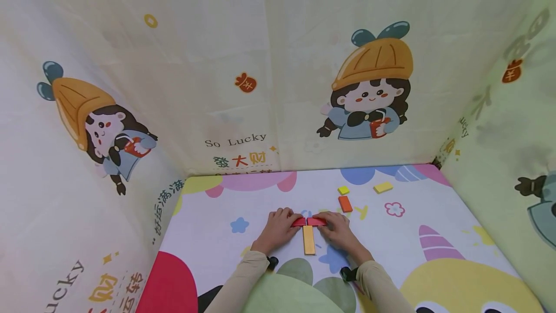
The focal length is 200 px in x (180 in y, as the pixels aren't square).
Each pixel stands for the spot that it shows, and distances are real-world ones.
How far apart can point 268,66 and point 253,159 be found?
0.378 meters

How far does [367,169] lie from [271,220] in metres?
0.442

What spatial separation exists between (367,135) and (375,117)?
0.076 meters

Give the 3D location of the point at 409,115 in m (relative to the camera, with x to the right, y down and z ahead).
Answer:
(0.418, -0.144, 0.641)

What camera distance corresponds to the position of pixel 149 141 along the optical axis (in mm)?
699

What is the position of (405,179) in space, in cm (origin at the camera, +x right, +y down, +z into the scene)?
(46.3, 9.6, 73.7)

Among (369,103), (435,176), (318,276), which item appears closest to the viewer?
(318,276)

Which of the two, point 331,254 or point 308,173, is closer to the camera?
point 331,254

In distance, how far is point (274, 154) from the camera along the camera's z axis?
2.494ft

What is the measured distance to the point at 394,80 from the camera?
562 mm

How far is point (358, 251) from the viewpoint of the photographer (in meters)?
0.515

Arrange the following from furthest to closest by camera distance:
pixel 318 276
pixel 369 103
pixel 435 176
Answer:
1. pixel 435 176
2. pixel 369 103
3. pixel 318 276

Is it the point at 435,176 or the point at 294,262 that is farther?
the point at 435,176

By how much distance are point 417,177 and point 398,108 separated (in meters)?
0.308

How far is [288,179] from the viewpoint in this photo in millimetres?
786

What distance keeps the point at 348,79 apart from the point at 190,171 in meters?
0.695

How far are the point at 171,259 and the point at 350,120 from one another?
28.69 inches

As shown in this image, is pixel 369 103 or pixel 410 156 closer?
pixel 369 103

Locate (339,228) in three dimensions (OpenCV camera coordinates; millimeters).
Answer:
(172, 225, 565)

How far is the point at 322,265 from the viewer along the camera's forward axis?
56.1 centimetres

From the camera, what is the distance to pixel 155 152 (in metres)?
0.732

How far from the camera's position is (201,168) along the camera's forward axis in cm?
80.8

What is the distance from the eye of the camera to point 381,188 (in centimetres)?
71.1
